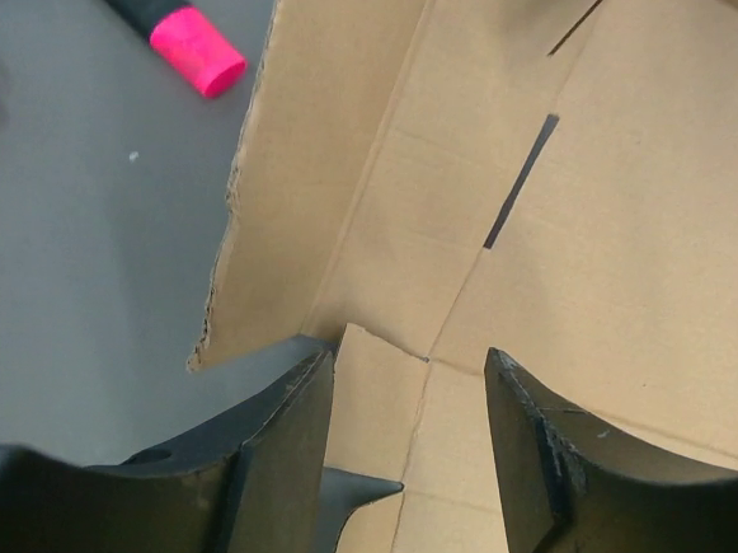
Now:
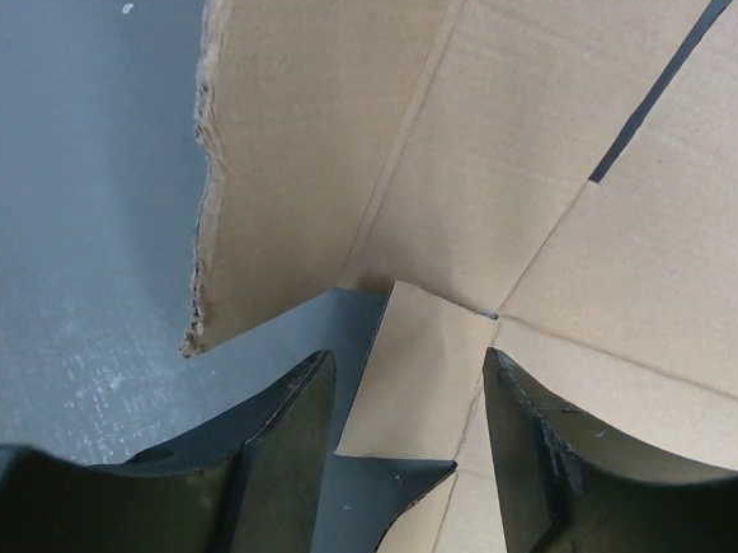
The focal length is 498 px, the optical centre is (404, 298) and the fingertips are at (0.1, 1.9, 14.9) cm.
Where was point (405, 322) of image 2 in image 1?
[357, 355]
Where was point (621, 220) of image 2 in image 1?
[511, 276]
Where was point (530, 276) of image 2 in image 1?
[450, 324]
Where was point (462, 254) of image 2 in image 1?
[397, 306]
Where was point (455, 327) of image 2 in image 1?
[395, 364]
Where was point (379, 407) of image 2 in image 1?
[339, 426]
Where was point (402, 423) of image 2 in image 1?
[357, 443]
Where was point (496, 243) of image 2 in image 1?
[421, 297]
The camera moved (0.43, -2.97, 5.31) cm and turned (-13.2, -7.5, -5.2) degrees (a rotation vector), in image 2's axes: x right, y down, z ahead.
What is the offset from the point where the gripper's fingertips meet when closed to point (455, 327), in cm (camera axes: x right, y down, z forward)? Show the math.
In image 1: (395, 364)
Lens distortion: small
Corrected for the turn = (395, 364) rotated by (13.2, 7.5, 5.2) degrees = (460, 251)
Shift in y = 251 - 327 = -76 px
Pixels from centre = 251 - 298 = -47 px
Depth = (focal length * move down - pixels from centre * move ahead) / shift = (498 * (-2.97) - (-47) * 5.31) / (-76) = (-1479.06 - (-249.57)) / (-76) = -1229.49 / (-76) = 16.2 cm
Right of the camera = (x - centre x) * depth / focal length = (455 - 404) * 16.2 / 498 = 1.7 cm
Down from the camera = (y - centre y) * depth / focal length = (327 - 298) * 16.2 / 498 = 0.9 cm
From the fingertips = (right, down, depth) - fingertips = (1.7, 0.9, 16.2) - (0.1, 1.9, 14.9) = (1.6, -1.0, 1.3) cm
If I closed now, would that point be between the fingertips? no
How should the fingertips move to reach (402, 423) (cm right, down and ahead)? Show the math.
In image 1: (357, 443)
Lens distortion: small
Corrected for the turn = (357, 443) rotated by (13.2, 7.5, 5.2) degrees = (416, 322)
Shift in y = 322 - 423 = -101 px
Pixels from centre = 322 - 298 = 24 px
Depth = (focal length * move down - pixels from centre * move ahead) / shift = (498 * (-2.97) - 24 * 5.31) / (-101) = (-1479.06 - 127.44) / (-101) = -1606.5 / (-101) = 15.9 cm
Right of the camera = (x - centre x) * depth / focal length = (402 - 404) * 15.9 / 498 = -0.1 cm
Down from the camera = (y - centre y) * depth / focal length = (423 - 298) * 15.9 / 498 = 4.0 cm
From the fingertips = (right, down, depth) - fingertips = (-0.1, 4.0, 15.9) - (0.1, 1.9, 14.9) = (-0.2, 2.1, 1.0) cm
If I closed now, would that point be between the fingertips? no
